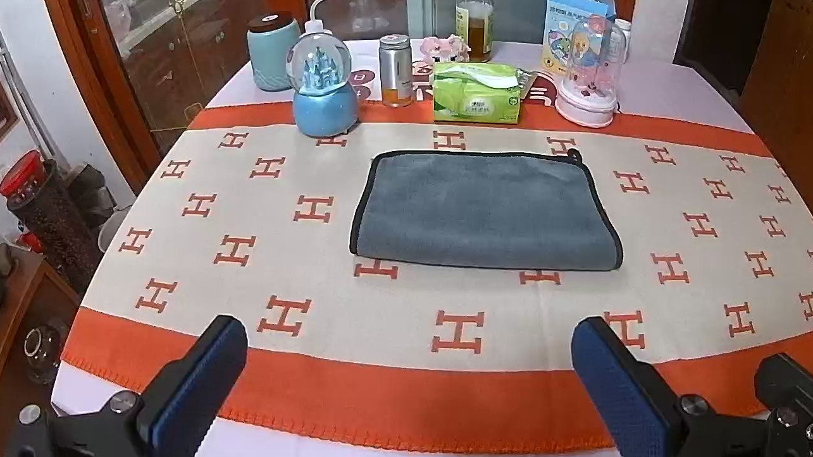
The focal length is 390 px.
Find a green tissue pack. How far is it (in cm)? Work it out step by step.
Pixel: (472, 93)
Edge pixels: (432, 91), (523, 94)
Span in the image = √((523 - 432)² + (94 - 91)²) = 91 px
Actual span ≈ 13.6 cm
Distance = focal length × actual span / span in the image = 390 × 13.6 / 91 = 58.3 cm
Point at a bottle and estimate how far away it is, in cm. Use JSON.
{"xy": [476, 5], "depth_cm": 66.9}
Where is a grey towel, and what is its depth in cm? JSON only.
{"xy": [486, 210], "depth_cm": 45.0}
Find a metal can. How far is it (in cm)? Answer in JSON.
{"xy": [395, 48], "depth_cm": 57.2}
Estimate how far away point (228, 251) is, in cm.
43.7
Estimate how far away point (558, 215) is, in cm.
43.5
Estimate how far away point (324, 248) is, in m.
0.437
